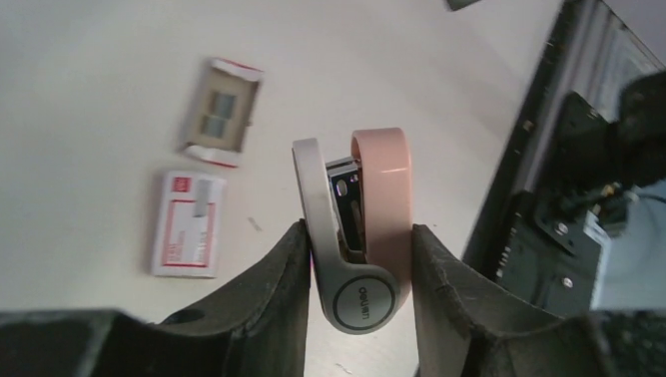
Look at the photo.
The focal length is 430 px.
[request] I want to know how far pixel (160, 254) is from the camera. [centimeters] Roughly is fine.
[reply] Approx. 27 centimeters.
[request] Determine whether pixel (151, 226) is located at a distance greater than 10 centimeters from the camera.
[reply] Yes.
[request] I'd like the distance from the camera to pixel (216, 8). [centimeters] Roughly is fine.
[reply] Approx. 35 centimeters.
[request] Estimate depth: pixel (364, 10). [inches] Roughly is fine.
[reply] Approx. 16 inches.
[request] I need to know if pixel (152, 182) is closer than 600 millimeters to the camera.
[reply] Yes.
